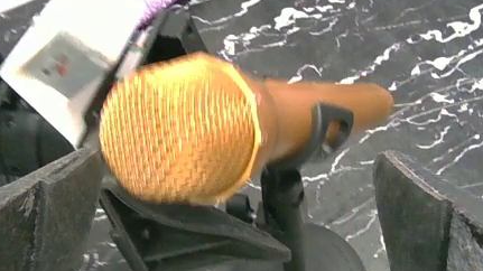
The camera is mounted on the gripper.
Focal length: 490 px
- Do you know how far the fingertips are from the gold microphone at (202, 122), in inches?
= 0.7
